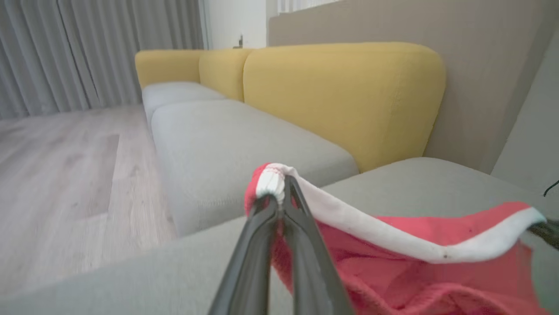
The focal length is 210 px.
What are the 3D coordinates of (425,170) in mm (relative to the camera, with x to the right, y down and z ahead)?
(381, 9, 548)

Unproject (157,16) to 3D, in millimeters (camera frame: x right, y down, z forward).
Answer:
(-1639, -2014, 2754)

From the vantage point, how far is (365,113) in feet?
2.327

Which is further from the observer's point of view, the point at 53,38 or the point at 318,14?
the point at 53,38

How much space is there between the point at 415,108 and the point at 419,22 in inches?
15.21

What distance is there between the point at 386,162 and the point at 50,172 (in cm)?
187.3

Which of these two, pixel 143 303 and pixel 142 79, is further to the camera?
pixel 142 79

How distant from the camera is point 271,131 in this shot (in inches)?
32.04

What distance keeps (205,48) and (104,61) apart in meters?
1.320

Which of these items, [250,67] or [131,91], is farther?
[131,91]

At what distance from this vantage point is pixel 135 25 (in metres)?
2.662

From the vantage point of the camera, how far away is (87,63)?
8.403 feet

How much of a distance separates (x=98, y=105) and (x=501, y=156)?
3950mm

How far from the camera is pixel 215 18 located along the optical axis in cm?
252.5

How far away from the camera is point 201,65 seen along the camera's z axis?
226.7 centimetres

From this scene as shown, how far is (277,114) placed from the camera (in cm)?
118.6

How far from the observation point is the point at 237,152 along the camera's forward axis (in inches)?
25.50
